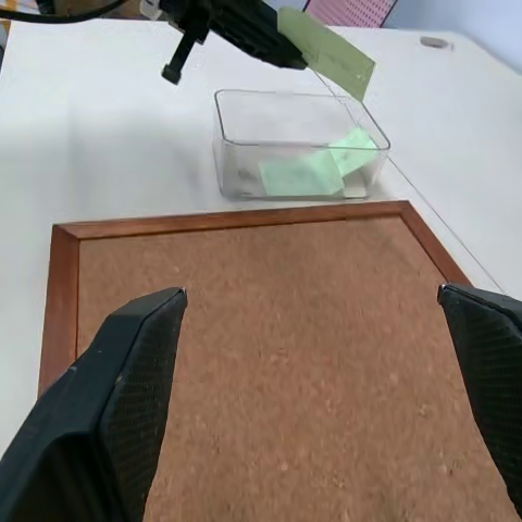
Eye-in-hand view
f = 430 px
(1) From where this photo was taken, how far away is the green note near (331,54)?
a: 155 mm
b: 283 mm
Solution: b
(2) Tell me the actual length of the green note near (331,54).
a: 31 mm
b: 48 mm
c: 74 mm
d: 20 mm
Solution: c
